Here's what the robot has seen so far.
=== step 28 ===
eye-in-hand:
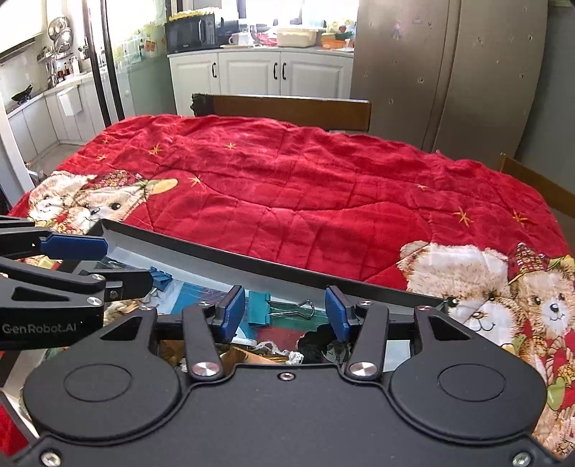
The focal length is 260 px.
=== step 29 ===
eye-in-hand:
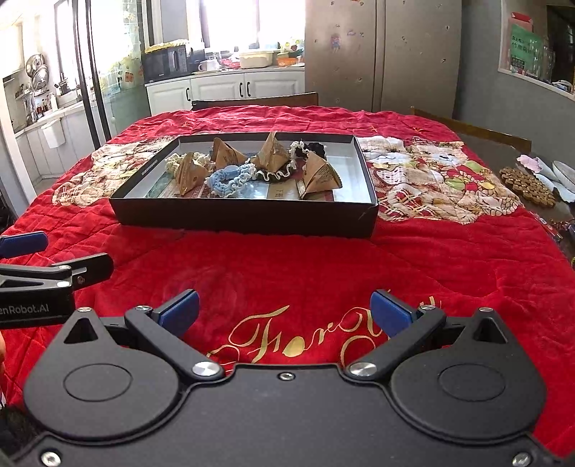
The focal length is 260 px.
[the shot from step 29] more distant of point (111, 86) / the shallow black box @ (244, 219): Point (111, 86).
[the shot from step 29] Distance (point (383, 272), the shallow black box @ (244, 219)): 147 millimeters.
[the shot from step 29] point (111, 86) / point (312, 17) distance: 1614 millimeters.
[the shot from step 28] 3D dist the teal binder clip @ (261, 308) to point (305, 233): 98 millimeters.
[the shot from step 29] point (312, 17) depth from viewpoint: 1113 millimeters.
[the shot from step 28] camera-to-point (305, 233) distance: 262 millimeters.
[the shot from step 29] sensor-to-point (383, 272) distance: 234 millimeters.
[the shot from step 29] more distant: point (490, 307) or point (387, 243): Point (387, 243).
